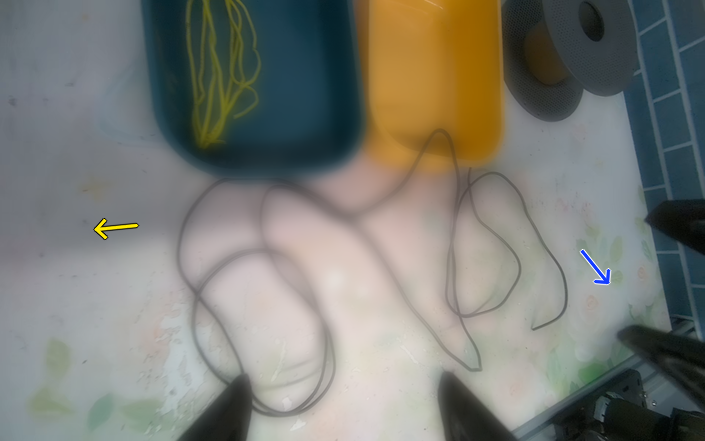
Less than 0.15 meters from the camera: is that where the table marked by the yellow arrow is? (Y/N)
N
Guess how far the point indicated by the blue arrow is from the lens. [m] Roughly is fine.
0.42 meters, roughly.
